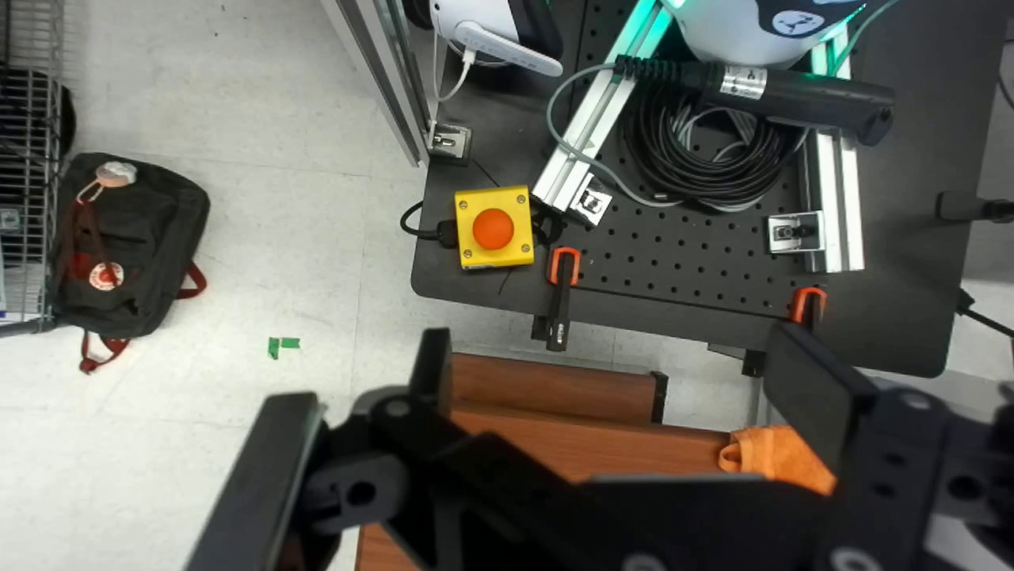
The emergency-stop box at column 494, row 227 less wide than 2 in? No.
